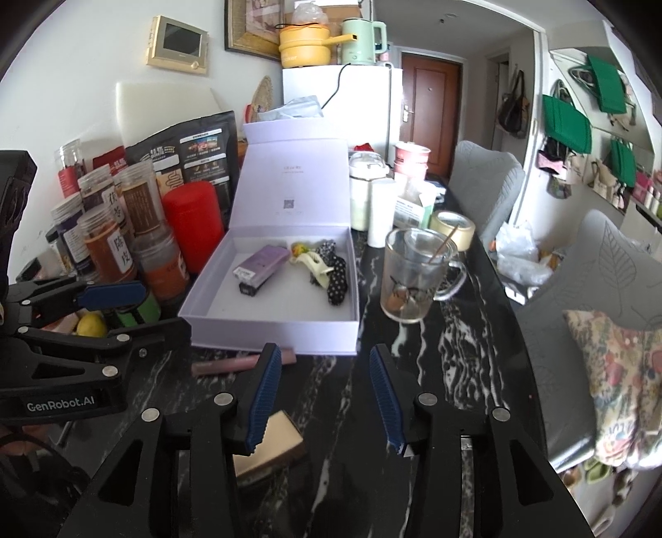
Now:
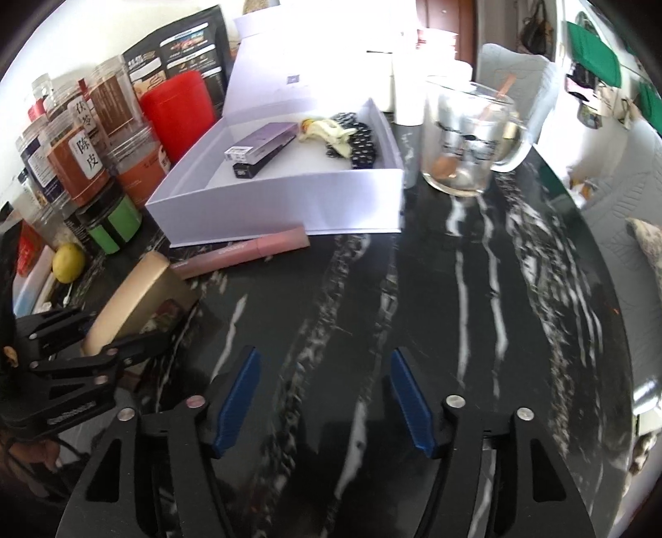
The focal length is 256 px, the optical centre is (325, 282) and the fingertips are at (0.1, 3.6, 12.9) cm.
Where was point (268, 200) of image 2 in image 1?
[271, 332]
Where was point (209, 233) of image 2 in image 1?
[223, 343]
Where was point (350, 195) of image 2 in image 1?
[324, 335]
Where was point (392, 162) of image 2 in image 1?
[354, 309]
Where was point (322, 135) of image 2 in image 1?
[308, 266]
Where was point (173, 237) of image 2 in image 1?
[194, 339]
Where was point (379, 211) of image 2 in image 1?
[342, 344]
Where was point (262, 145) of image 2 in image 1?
[262, 273]
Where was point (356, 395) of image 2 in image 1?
[323, 456]
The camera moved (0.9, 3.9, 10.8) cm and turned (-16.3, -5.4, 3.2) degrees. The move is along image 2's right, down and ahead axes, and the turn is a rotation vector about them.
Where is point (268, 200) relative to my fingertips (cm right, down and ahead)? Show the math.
Match in image 1: (271, 332)
Lens distortion: too large to triangulate
Estimated depth ≈ 18.0 cm
Right of the camera ≈ -4.2 cm
Down from the camera ≈ -6.1 cm
Offset = (right, down, depth) − fingertips = (-4.2, -6.1, 18.0) − (0.1, 3.6, 12.9) = (-4.3, -9.7, 5.1) cm
Is that point where the fingertips would close? no
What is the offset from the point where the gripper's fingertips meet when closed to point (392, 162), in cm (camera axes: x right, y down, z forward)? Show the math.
Match in image 1: (354, 309)
Lens distortion: too large to triangulate
Estimated depth ≈ 17.7 cm
Right of the camera ≈ 5.2 cm
Down from the camera ≈ -9.3 cm
Offset = (right, down, depth) − fingertips = (5.2, -9.3, 17.7) − (0.1, 3.6, 12.9) = (5.1, -12.9, 4.8) cm
Is that point where the fingertips would close? no
